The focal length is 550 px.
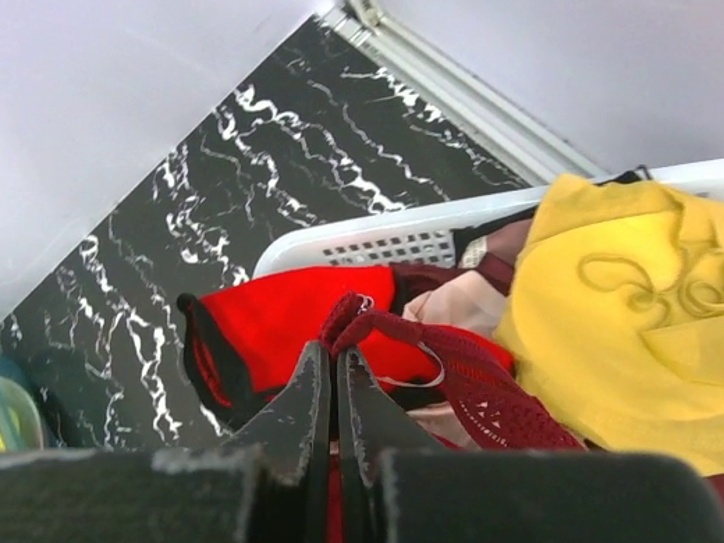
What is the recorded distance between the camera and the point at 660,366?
0.29 metres

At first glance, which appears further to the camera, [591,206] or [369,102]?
[369,102]

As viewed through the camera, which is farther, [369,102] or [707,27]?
[369,102]

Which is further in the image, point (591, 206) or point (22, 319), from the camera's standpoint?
point (22, 319)

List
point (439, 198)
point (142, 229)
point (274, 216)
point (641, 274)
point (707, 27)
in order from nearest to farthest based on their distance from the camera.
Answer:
point (707, 27) → point (641, 274) → point (439, 198) → point (274, 216) → point (142, 229)

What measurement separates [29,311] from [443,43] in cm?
55.5

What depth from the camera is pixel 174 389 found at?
1.703 feet

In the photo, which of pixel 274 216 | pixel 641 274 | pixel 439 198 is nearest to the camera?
pixel 641 274

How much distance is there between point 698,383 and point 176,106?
548 millimetres

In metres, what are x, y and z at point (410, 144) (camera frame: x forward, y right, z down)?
(0.518, 0.045, -0.119)

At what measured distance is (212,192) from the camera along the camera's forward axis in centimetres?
58.7

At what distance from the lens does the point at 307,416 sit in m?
0.09

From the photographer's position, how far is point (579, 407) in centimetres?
27.8

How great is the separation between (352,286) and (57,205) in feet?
1.31

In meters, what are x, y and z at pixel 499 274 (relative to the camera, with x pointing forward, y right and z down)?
(0.342, 0.085, 0.002)

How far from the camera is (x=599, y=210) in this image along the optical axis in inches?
12.62

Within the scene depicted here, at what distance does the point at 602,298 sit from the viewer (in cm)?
31.5

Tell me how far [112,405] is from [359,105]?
1.297ft

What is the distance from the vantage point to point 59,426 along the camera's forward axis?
0.55m

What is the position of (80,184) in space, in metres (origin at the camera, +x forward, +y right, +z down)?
(0.587, -0.310, -0.096)

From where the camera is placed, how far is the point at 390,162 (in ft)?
1.70

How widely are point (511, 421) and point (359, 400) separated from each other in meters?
0.07

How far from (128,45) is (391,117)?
265 mm
